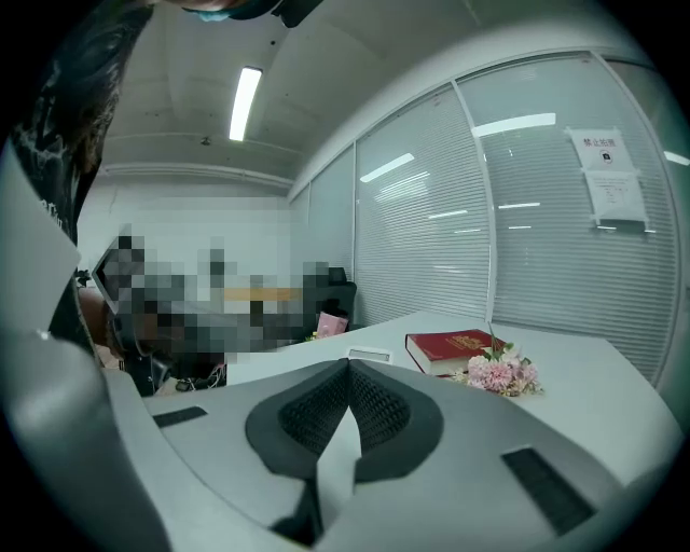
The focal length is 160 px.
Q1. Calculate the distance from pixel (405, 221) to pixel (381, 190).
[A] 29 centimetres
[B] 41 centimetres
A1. [B] 41 centimetres

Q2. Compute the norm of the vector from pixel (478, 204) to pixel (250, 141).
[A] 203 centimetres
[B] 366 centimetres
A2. [B] 366 centimetres

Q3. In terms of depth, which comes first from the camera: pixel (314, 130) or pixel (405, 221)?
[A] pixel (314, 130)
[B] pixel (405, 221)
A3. [B] pixel (405, 221)

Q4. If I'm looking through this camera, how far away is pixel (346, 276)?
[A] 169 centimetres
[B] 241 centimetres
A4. [A] 169 centimetres

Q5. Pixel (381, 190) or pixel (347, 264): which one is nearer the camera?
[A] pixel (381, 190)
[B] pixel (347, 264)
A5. [A] pixel (381, 190)

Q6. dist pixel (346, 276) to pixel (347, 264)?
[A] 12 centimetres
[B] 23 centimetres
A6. [A] 12 centimetres

